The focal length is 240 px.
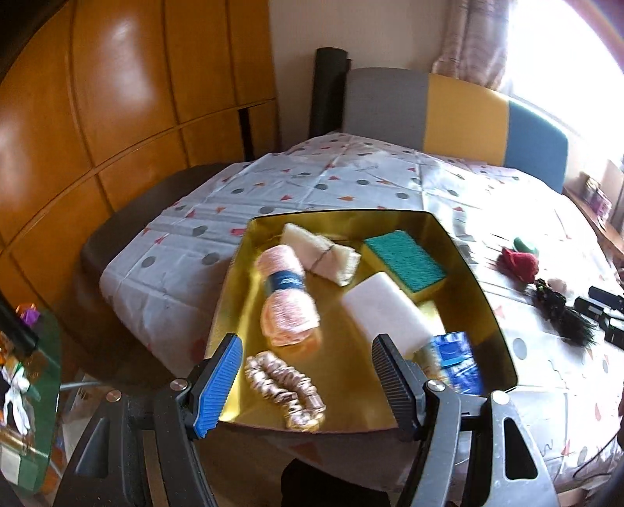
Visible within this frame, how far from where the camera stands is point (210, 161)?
3.075ft

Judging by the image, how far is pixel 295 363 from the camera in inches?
8.98

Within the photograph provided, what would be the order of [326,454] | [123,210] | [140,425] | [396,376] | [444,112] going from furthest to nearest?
[444,112]
[123,210]
[326,454]
[396,376]
[140,425]

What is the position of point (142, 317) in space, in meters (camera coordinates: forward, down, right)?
(0.284, 0.065, -0.237)

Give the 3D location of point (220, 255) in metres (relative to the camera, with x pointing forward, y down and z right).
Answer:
(0.361, -0.026, -0.136)

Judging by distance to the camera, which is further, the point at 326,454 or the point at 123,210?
the point at 123,210

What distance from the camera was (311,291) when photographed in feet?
0.954

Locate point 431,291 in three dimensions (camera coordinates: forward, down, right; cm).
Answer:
(26.2, 2.4, 15.1)

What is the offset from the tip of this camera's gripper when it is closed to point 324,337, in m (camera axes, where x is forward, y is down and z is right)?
(0.117, 0.034, 0.019)

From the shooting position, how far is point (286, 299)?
9.46 inches

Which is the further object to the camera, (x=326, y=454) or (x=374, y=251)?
(x=374, y=251)

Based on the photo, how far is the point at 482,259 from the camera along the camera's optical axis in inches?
12.41

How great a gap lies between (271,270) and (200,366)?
0.620 feet

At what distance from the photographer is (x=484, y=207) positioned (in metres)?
0.454

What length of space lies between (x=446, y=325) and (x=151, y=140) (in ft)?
3.197

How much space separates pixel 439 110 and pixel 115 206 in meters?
1.278

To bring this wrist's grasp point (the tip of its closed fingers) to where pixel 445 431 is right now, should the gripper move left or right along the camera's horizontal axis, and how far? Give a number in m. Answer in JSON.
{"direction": "right", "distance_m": 0.040}

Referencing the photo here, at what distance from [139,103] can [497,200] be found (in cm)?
117.2

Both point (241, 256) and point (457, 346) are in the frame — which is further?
point (241, 256)

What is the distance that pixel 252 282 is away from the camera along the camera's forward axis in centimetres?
31.1

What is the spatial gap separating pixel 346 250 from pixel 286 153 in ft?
2.200

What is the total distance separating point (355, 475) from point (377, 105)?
3.821 feet

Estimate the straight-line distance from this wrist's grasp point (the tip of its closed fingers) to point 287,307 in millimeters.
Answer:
105

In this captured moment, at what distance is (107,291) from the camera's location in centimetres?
33.9

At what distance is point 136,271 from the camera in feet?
1.152

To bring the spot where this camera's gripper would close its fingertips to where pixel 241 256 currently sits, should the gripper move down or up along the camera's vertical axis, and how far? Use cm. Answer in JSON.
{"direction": "up", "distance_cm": 5.4}

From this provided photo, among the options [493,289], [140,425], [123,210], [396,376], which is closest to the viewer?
[140,425]
